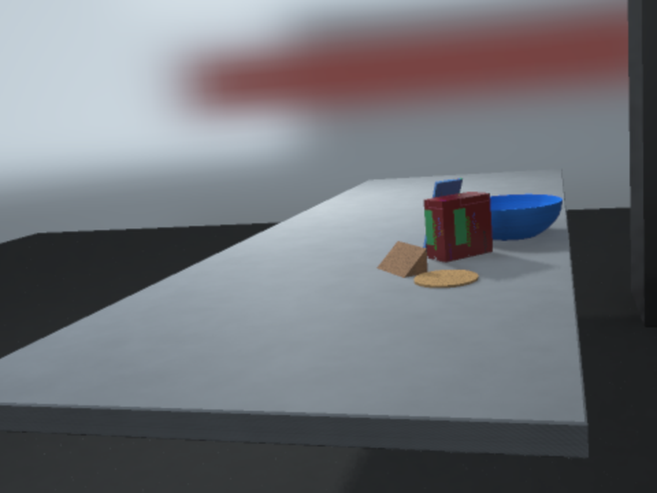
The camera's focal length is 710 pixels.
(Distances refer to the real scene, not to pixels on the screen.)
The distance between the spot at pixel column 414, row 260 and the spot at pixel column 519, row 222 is 0.237 m.
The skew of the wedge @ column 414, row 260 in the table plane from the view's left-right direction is 67 deg.
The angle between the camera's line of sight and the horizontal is 11 deg.
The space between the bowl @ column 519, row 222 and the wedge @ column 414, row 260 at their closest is 0.167 m.
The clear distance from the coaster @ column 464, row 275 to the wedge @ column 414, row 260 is 0.008 m.
